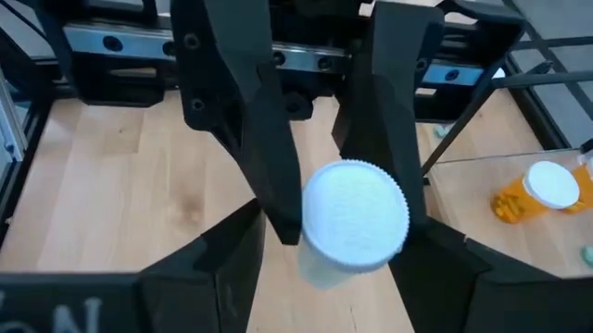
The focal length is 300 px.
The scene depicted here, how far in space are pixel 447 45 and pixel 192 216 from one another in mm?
332

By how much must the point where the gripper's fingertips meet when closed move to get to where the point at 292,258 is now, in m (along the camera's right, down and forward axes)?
(-0.015, 0.094, 0.238)

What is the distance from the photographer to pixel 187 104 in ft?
0.375

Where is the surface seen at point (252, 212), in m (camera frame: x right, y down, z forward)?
(-0.014, 0.016, 0.093)

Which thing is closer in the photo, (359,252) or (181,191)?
(359,252)

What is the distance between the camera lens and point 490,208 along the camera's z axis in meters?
0.332

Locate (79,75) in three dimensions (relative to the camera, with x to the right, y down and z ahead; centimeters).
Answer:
(-8.5, -3.4, 11.6)

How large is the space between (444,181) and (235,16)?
328mm

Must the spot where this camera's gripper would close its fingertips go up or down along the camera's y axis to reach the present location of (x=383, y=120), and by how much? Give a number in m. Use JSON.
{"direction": "up", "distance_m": 0.030}

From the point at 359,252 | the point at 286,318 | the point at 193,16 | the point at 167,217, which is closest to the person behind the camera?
the point at 359,252

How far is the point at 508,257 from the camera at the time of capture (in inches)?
2.60

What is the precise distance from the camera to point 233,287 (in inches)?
2.70

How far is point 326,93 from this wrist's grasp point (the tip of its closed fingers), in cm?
6.1

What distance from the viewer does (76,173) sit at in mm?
399

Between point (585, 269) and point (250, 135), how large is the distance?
39.6 cm

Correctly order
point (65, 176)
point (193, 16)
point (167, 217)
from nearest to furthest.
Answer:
point (193, 16) < point (167, 217) < point (65, 176)

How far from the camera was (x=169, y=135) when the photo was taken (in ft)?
1.412

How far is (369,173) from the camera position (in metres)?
0.070

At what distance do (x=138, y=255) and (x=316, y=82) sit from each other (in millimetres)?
321

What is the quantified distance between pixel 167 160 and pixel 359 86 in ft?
1.207

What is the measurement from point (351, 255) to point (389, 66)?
65mm

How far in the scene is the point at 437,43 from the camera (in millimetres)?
110

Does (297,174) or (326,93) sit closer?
(297,174)

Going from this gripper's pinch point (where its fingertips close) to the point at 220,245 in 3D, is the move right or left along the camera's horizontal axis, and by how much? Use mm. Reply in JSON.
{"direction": "left", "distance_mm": 29}

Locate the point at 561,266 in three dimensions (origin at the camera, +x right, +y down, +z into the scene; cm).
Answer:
(26.9, 10.7, 30.1)

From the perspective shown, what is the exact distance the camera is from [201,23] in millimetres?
93

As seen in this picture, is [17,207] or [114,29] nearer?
[114,29]
